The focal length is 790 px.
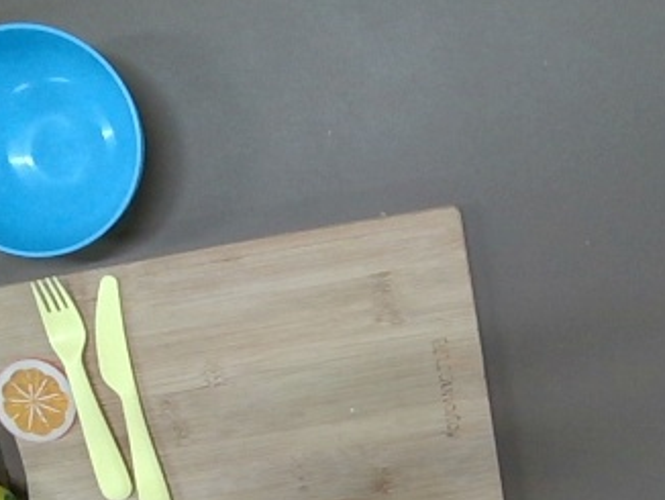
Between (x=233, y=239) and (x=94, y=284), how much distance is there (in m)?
0.096

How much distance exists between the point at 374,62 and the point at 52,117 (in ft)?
0.683

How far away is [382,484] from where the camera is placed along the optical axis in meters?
0.525

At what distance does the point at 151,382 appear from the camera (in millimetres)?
530

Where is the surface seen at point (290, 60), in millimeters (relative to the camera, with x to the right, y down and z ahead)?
(-26, -120, 525)

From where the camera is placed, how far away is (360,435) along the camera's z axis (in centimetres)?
52.4

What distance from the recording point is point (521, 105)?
518 millimetres

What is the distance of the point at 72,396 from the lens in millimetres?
530

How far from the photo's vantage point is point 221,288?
0.524m

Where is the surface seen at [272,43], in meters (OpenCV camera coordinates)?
(-0.038, -0.130, 0.525)

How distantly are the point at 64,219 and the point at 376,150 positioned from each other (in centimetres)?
20.4

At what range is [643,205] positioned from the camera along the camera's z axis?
20.33 inches

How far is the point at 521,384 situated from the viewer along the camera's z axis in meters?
0.528

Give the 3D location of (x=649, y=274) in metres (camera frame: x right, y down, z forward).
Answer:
(0.210, 0.016, 0.519)

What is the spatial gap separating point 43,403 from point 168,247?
0.135 m

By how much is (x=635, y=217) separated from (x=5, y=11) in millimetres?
429

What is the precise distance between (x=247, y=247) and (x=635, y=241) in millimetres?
254

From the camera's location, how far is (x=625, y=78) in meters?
0.513
